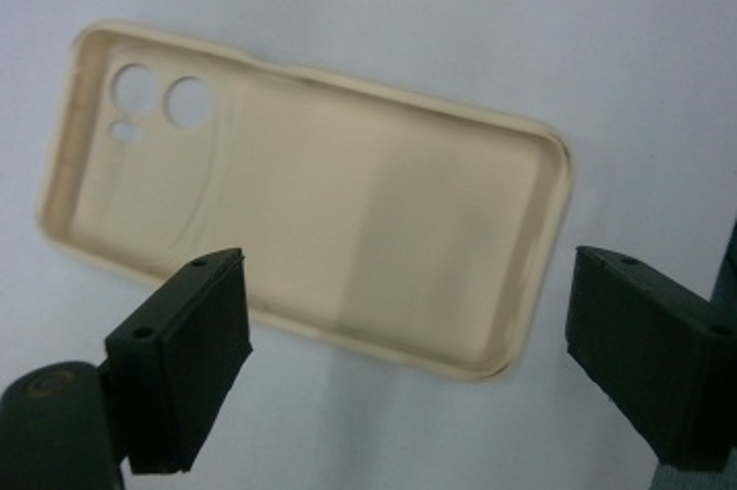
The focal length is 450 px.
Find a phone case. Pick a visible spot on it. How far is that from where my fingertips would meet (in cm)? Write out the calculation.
Where the fingertips would meet: at (410, 272), depth ~ 11.4 cm
Phone case: at (307, 199), depth ~ 15.4 cm
Ahead = object depth - fingertip depth = 15.4 - 11.4 = 4.0 cm
Right of the fingertips ~ -3.2 cm
Down from the fingertips ~ -2.2 cm
Distance = sqrt(ahead**2 + right**2 + down**2) = sqrt(4.0**2 + (-3.2)**2 + (-2.2)**2) = 5.6 cm
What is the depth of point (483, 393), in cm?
14.9
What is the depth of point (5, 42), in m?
0.168
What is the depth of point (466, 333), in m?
0.149
